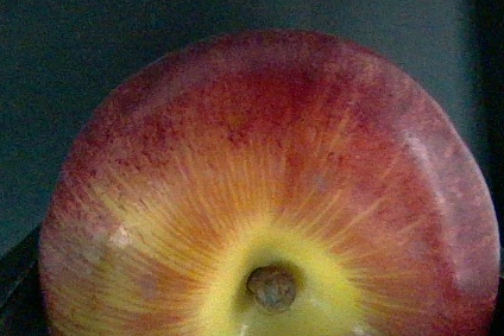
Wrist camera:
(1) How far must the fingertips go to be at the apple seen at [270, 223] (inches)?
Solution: 1.4
